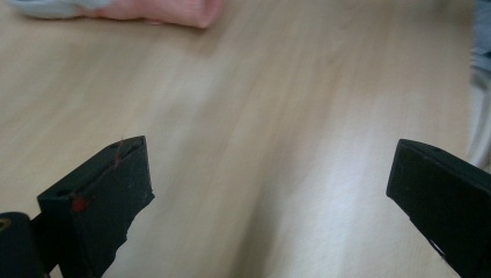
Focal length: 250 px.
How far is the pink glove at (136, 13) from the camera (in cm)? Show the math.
True span ~ 17.4 cm
Endpoints: (26, 13), (219, 13)
Span in pixels = 219 - 26 = 193 px
Depth = focal length * true span / span in pixels = 250 * 17.4 / 193 = 22.5 cm
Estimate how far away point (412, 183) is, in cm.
8.0
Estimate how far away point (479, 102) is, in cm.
21.9
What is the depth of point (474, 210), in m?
0.06
